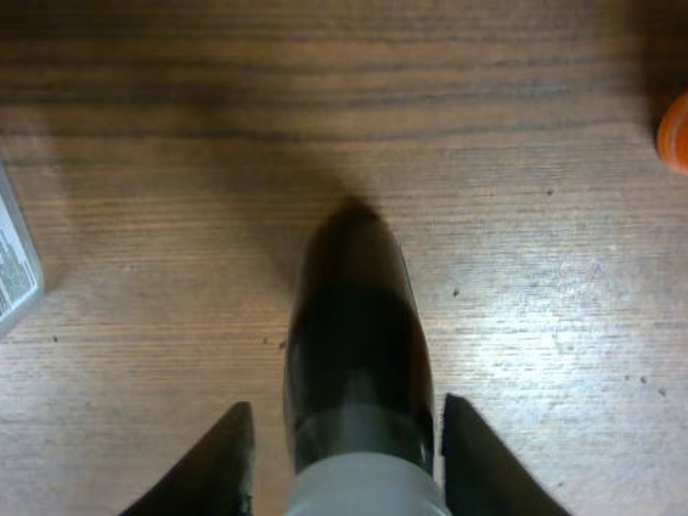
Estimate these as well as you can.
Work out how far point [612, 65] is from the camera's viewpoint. 13.8 cm
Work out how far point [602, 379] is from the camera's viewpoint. 18.5 cm
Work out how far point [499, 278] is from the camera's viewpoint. 16.6 cm
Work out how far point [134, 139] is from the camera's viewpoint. 14.3 cm
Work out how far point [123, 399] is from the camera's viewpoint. 18.5 cm
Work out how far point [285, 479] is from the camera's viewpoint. 20.5 cm
